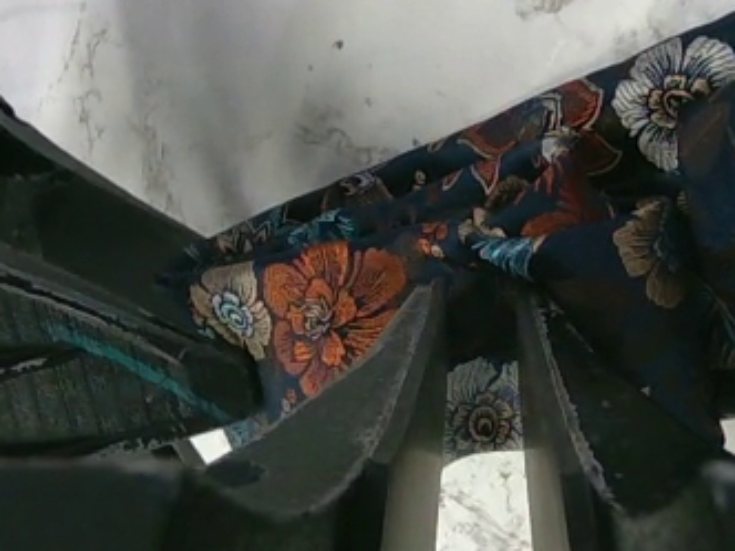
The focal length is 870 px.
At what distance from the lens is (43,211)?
0.747 ft

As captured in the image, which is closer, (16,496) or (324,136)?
(16,496)

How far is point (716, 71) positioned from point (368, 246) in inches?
2.65

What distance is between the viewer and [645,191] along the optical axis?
13.8 centimetres

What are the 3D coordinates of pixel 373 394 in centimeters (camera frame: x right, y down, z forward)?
(0.1, 1.3, 9.9)

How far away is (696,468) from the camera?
0.238 ft

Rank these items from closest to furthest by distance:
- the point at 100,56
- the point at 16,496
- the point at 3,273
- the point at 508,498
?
1. the point at 16,496
2. the point at 3,273
3. the point at 508,498
4. the point at 100,56

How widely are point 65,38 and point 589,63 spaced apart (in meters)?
0.21

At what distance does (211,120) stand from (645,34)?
0.14 metres

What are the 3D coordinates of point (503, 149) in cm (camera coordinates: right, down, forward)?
(2.5, -2.3, 15.6)

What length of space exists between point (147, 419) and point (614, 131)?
10.7 cm

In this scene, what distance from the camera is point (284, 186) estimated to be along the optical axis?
8.94 inches

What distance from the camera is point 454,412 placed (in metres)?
0.15

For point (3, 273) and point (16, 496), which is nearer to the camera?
point (16, 496)

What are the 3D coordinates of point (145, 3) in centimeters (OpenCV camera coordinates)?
(-6.3, -7.8, 25.2)

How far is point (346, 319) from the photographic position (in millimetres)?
159

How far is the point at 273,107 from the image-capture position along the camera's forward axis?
0.22m

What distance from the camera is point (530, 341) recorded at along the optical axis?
0.12m

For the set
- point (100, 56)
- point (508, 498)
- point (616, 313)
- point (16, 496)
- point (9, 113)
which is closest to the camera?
point (16, 496)

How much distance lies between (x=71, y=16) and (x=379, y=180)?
0.529ft

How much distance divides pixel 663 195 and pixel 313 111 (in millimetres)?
101

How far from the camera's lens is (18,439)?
17.9 cm
